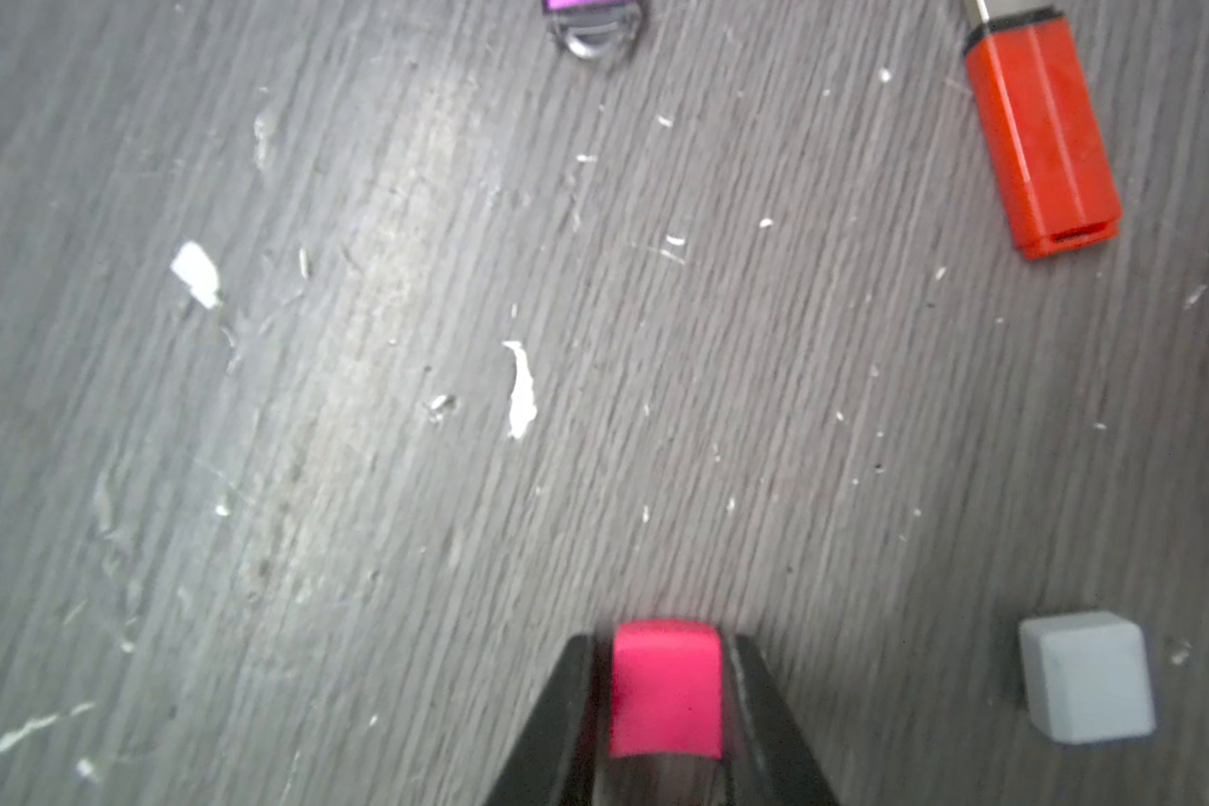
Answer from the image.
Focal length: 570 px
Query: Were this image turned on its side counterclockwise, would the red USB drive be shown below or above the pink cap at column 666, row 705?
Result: above
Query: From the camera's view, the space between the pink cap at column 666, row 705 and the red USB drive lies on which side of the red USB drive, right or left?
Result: left
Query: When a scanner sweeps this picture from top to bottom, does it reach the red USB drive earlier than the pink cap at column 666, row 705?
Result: yes
